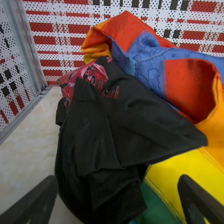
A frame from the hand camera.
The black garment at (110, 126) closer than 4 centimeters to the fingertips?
Nope.
